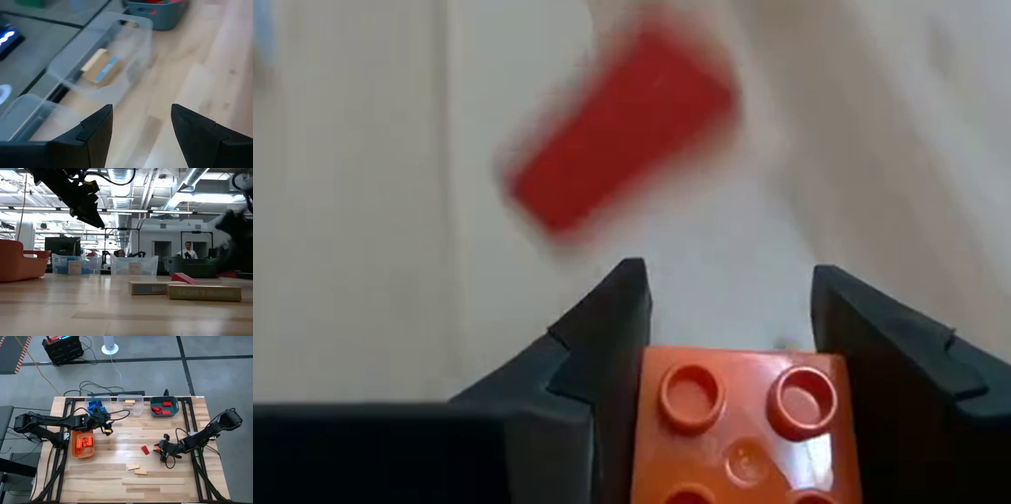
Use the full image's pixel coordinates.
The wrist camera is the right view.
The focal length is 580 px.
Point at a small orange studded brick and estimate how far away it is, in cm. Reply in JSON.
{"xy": [744, 420], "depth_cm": 8.1}
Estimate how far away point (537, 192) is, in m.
0.144
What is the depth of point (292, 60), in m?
0.169
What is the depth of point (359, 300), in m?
0.129
